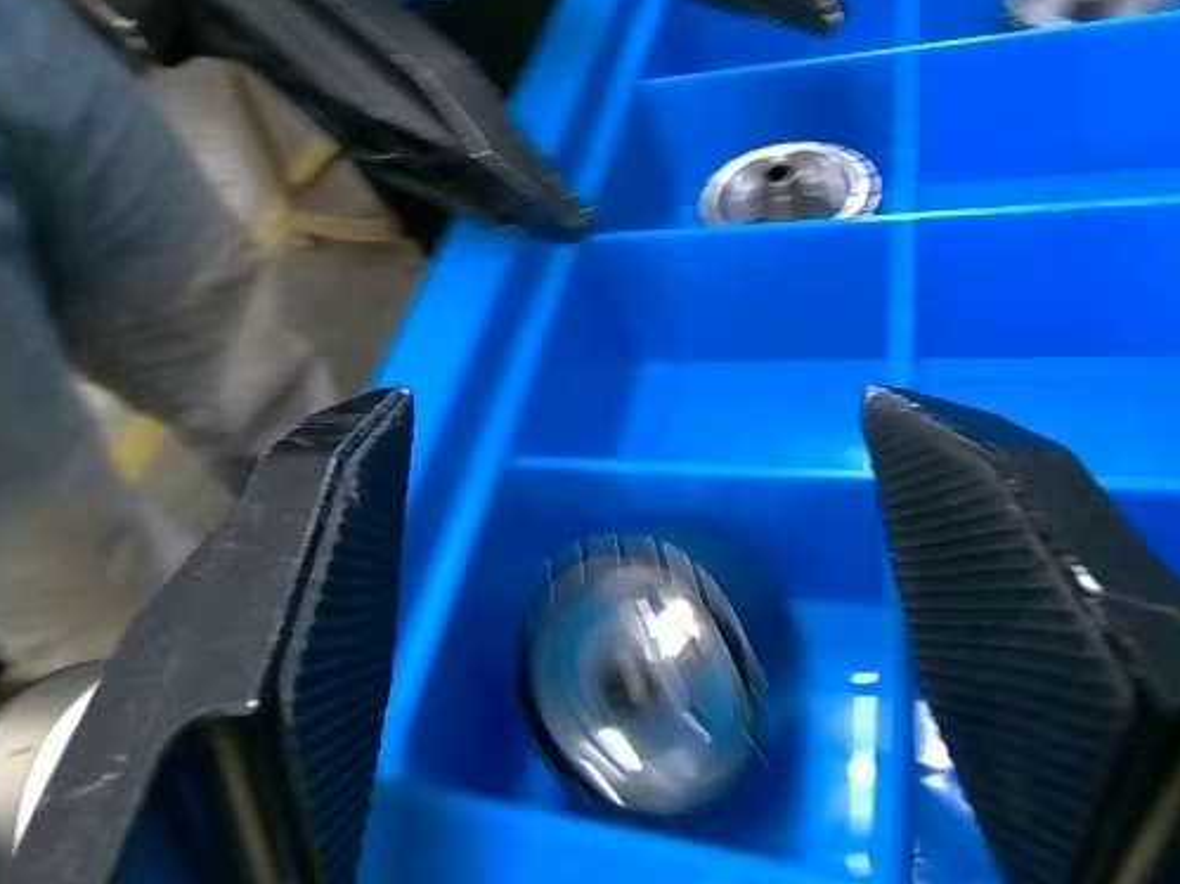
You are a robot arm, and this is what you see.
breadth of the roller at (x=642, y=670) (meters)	0.029
